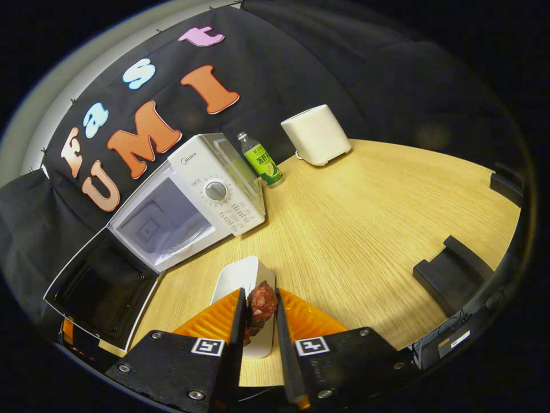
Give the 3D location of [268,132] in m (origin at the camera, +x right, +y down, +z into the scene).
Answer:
(-0.019, -0.342, 0.695)

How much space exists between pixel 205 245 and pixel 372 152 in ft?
1.63

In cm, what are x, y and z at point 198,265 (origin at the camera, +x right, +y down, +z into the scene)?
(-18.4, 16.3, 39.7)

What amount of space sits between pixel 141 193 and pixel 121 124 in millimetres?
591

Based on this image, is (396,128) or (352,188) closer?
(352,188)

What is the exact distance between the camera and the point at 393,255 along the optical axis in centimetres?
16.6

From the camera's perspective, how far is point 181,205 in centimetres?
57.4

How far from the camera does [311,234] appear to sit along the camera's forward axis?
282 millimetres

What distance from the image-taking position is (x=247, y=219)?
0.37 metres

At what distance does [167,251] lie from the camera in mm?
465

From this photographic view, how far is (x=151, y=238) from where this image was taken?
48.2 cm

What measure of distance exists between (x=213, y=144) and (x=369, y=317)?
14.88 inches

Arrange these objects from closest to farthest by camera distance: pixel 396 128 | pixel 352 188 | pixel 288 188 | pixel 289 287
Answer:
pixel 289 287 < pixel 352 188 < pixel 288 188 < pixel 396 128

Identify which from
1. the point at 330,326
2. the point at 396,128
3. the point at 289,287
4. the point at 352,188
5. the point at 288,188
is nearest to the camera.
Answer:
the point at 330,326

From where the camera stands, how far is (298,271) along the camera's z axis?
0.755 feet

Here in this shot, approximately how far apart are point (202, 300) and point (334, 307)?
24.0 cm

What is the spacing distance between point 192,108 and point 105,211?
0.79 m

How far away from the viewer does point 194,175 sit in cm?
30.8

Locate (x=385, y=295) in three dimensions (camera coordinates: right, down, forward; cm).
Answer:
(11.0, 9.5, 13.2)

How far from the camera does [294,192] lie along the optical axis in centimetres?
44.7

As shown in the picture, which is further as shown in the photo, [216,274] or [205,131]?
[205,131]

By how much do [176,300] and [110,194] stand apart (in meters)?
0.80

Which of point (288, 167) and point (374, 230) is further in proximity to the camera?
point (288, 167)
